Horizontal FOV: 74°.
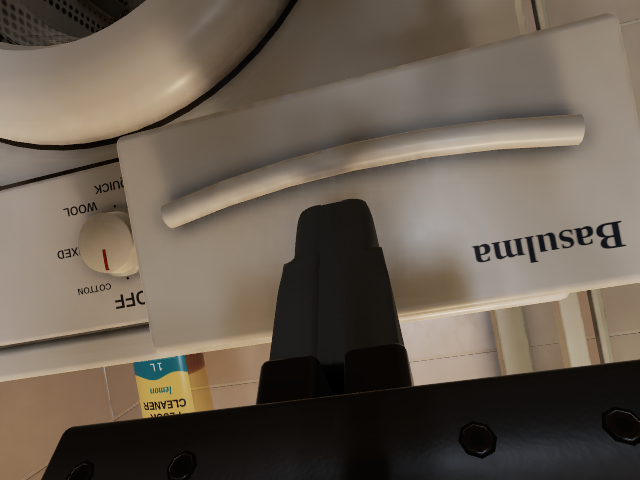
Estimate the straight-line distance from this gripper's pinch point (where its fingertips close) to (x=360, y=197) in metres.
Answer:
0.03

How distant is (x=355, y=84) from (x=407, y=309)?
0.09 meters

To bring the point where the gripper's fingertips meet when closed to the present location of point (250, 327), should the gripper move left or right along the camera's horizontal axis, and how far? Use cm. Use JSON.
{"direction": "left", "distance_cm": 3.5}

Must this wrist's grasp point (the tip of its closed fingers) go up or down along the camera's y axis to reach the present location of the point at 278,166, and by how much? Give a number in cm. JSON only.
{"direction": "up", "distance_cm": 3.0}

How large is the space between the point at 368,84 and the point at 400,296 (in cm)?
7.9

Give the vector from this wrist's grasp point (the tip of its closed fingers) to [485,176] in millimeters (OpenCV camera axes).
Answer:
(51, -26, 20)

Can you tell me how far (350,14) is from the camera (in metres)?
0.29

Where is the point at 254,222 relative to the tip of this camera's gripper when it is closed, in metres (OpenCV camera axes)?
(-0.034, -0.010, 0.035)

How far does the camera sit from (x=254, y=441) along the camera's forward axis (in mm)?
64

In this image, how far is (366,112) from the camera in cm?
15.8

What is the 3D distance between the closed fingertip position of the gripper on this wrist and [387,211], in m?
0.03

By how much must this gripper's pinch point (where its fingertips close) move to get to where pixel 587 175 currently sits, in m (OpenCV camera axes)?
(0.083, -0.025, 0.014)

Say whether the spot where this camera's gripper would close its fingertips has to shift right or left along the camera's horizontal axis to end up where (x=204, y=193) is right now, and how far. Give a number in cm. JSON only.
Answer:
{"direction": "left", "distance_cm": 5.1}

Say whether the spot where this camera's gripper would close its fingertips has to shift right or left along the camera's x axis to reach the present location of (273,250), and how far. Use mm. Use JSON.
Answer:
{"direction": "left", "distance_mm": 26}

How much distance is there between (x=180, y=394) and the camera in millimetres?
618

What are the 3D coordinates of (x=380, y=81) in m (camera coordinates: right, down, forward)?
(0.022, -0.058, 0.157)

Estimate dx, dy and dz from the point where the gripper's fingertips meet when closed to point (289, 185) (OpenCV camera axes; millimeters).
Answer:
(-19, -23, 26)

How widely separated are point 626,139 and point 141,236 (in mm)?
182

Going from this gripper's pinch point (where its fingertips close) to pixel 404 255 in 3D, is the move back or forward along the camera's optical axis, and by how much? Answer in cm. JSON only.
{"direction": "forward", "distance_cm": 2.5}

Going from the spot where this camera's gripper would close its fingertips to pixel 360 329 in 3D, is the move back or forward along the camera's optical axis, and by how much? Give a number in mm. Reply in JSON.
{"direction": "back", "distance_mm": 49}
